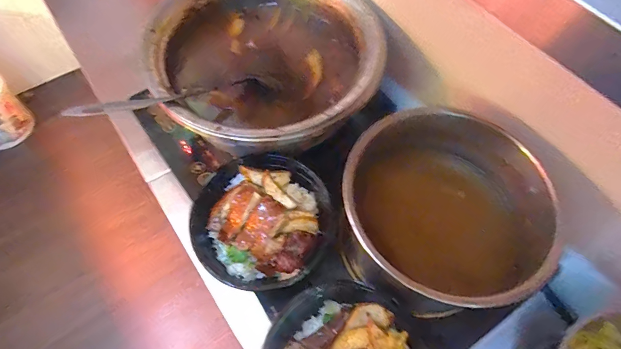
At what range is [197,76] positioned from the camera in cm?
56.7

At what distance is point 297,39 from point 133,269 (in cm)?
127.5

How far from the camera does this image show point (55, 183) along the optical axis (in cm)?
158.4

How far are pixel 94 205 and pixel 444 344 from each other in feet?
5.116

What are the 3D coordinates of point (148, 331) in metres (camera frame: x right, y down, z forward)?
(-0.599, 0.581, 1.388)

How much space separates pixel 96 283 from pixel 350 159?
4.756 feet

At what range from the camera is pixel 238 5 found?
578 millimetres

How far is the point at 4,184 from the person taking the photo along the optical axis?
1.578m

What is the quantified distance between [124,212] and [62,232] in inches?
9.88

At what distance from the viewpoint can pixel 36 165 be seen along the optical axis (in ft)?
5.254

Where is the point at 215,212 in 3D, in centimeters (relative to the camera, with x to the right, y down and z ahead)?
(-11.4, 4.6, 45.0)

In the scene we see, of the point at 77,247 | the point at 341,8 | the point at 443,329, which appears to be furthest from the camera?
the point at 77,247

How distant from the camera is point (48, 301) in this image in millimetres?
1442

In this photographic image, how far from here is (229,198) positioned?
0.459 m

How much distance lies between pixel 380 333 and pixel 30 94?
2.085m

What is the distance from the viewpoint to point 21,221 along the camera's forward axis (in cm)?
155.1

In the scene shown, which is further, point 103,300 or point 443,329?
point 103,300

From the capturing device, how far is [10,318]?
1.417 metres

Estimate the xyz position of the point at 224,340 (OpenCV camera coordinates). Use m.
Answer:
(-0.295, 0.569, 1.291)

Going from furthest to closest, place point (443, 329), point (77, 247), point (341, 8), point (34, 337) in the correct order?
point (77, 247)
point (34, 337)
point (341, 8)
point (443, 329)

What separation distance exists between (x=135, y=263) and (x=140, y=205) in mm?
236

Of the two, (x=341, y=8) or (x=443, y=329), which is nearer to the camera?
(x=443, y=329)

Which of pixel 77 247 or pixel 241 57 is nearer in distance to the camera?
pixel 241 57
